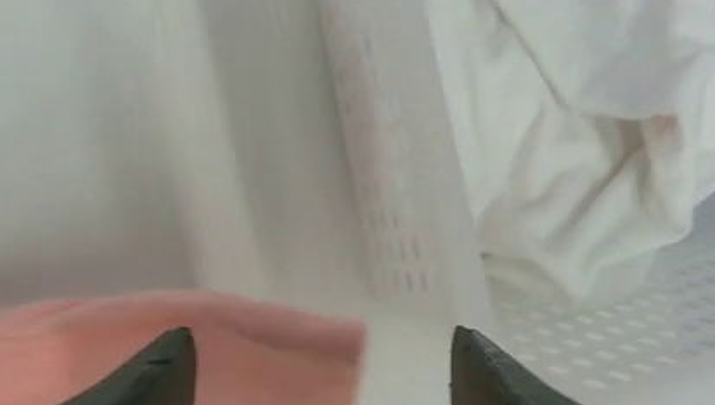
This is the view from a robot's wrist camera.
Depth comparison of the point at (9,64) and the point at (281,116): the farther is the point at (281,116).
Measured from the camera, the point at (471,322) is 19.0 cm away.
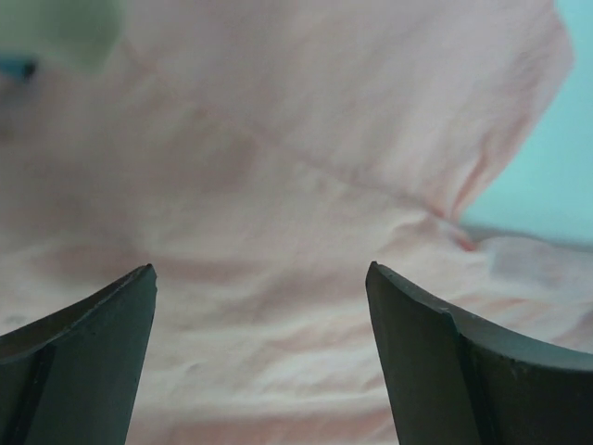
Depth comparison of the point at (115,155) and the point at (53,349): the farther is the point at (115,155).
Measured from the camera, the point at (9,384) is 5.9 cm away.
